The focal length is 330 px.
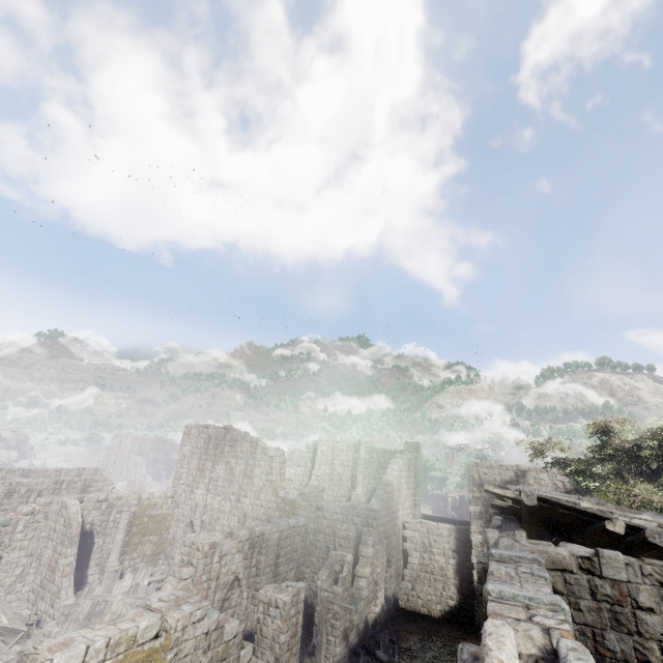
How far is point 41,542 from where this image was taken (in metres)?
21.4

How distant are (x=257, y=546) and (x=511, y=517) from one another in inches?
560

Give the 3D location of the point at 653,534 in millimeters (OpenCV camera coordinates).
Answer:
(6398, 4028, 6594)

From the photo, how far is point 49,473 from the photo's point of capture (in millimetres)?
33312

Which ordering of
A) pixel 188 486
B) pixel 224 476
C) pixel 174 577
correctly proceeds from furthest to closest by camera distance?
pixel 188 486
pixel 224 476
pixel 174 577

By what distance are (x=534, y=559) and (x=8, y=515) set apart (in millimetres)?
29170

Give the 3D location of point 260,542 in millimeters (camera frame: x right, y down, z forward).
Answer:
(-4074, 12103, 19031)

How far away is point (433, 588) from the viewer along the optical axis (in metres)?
23.6

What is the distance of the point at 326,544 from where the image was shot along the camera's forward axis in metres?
22.8

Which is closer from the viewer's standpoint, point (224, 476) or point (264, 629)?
point (264, 629)

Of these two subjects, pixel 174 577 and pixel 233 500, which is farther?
pixel 233 500

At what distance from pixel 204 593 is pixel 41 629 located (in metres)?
11.3

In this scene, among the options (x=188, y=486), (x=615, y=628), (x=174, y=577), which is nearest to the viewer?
(x=615, y=628)

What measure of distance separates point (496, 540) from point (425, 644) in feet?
62.1

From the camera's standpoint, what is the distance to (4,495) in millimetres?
23062

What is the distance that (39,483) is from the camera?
81.6 feet

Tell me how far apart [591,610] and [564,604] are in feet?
14.4

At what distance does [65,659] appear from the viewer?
22.5 feet

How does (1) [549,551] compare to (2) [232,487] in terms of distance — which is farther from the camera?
(2) [232,487]

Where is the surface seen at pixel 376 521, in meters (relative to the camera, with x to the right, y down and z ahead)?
(2.95, 12.45, 21.70)

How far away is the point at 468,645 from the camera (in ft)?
10.8

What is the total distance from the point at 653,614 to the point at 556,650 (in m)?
5.52

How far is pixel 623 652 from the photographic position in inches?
236
